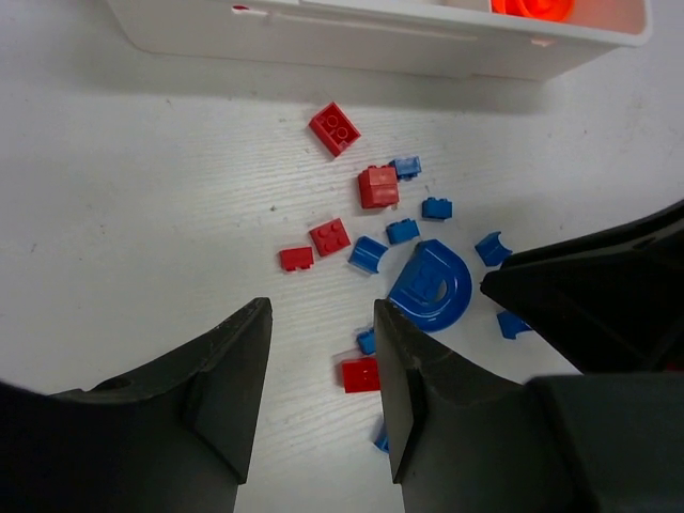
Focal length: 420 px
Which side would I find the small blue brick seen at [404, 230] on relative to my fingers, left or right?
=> Looks like right.
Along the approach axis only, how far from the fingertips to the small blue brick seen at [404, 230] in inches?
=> It's 3.2 inches.
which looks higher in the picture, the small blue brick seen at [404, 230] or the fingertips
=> The small blue brick seen at [404, 230] is higher in the picture.
